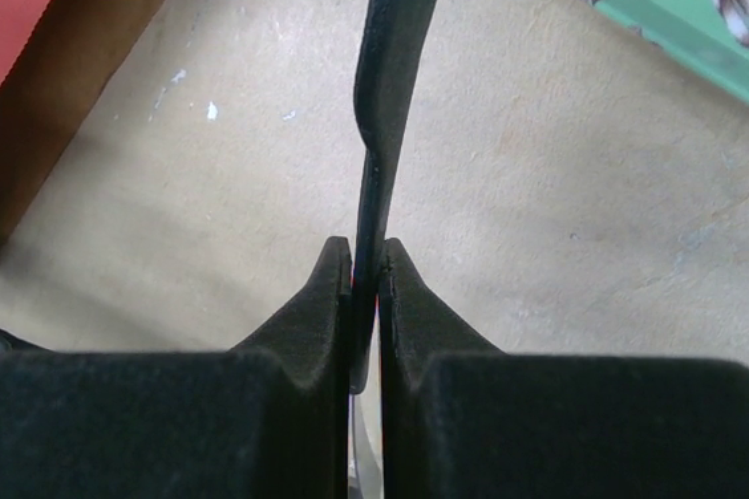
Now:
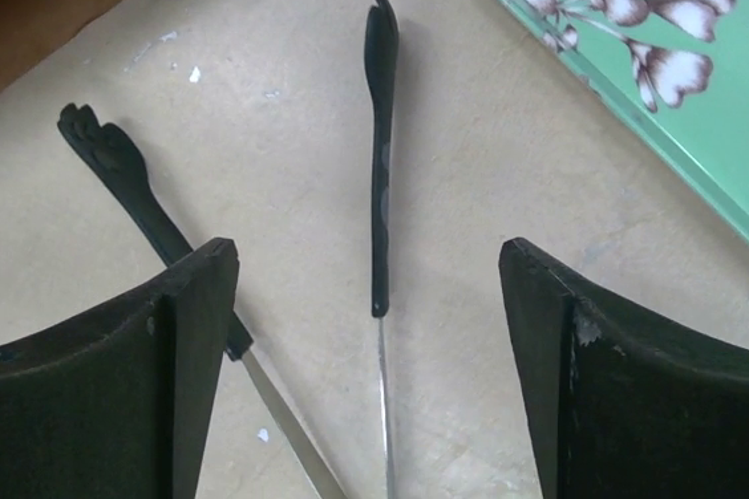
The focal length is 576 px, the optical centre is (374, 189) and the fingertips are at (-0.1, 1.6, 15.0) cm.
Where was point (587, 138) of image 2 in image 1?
[663, 97]
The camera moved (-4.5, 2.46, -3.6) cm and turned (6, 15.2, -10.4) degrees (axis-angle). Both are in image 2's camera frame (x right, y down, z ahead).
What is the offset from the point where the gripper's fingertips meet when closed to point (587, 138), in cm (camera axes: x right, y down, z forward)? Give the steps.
In image 1: (663, 97)
Lens distortion: small
With the camera's turn undone = (663, 97) rotated by (-6, -15.2, 10.4) degrees = (495, 199)
Shift in x = 495 − 587 = -92 px
Pixels from centre = 495 − 374 = 121 px
Depth = (focal length × move right − pixels from centre × move ahead) / shift = (576 × (-4.5) − 121 × (-3.6)) / (-92) = (-2592 − (-435.6)) / (-92) = -2156.4 / (-92) = 23.4 cm
Right of the camera = (x − centre x) × depth / focal length = (587 − 374) × 23.4 / 576 = 8.7 cm
Down from the camera = (y − centre y) × depth / focal length = (138 − 189) × 23.4 / 576 = -2.1 cm
From the fingertips = (right, down, depth) − fingertips = (8.7, -2.1, 23.4) − (-0.1, 1.6, 15.0) = (8.8, -3.7, 8.4) cm
Between the fingers? no
